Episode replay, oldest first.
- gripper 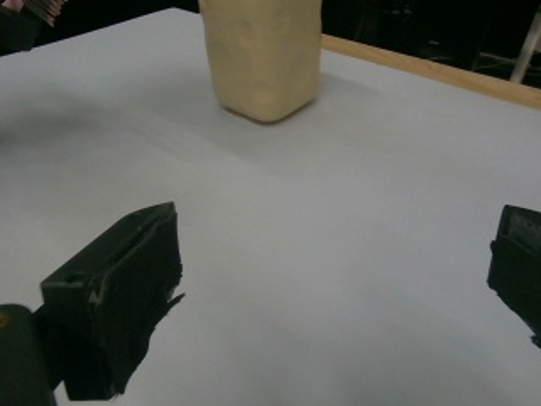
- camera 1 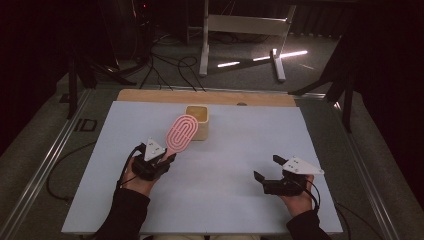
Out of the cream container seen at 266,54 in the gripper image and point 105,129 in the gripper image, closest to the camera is the cream container seen at 266,54 in the gripper image.
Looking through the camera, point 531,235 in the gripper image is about 7.4 cm away.
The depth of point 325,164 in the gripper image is 28.9 cm.
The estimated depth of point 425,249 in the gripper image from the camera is 22.0 cm.
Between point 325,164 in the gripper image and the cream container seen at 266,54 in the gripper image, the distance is 9.8 cm.
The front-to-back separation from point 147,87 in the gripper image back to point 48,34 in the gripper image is 72.1 cm.
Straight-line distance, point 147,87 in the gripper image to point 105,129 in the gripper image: 8.7 cm.
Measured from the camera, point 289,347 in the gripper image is 18.3 cm away.
